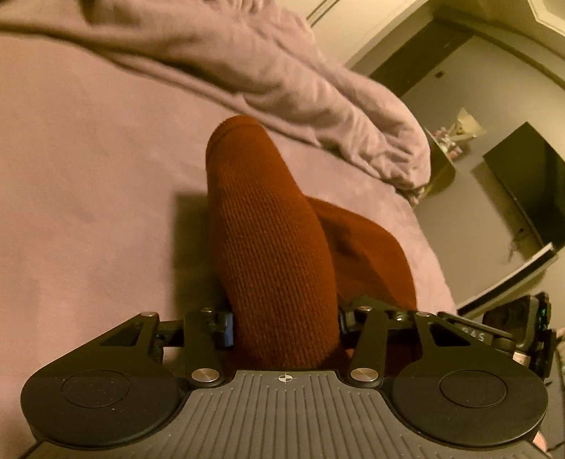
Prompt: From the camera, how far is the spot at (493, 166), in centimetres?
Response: 146.1

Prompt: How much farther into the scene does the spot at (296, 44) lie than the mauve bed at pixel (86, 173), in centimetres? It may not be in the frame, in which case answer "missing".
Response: 33.4

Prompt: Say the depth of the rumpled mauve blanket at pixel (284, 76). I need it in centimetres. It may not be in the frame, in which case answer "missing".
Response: 40.1

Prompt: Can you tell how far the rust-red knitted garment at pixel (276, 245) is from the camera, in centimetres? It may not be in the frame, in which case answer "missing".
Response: 12.2

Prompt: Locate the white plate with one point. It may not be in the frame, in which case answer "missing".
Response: missing

